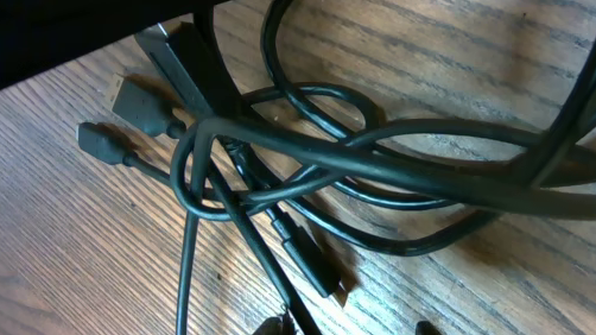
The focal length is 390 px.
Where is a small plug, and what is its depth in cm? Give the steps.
Position in the image: (102, 141)
Edge pixels: (96, 158), (110, 129)
Apparent span = √((110 - 96)² + (158 - 129)²) = 32 px
Actual span ≈ 1.4 cm
Depth = focal length × actual span / apparent span = 390 × 1.4 / 32 = 17.1 cm
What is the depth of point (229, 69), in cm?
13.1
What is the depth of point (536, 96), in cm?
9.9
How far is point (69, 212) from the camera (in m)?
0.180
